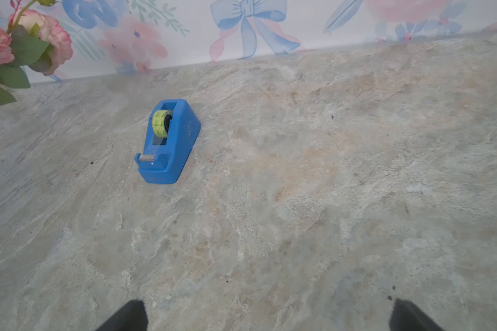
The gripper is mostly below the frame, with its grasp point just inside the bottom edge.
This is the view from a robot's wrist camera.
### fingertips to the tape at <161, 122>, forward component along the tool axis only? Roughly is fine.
0.29 m

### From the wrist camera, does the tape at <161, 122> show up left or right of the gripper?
Left

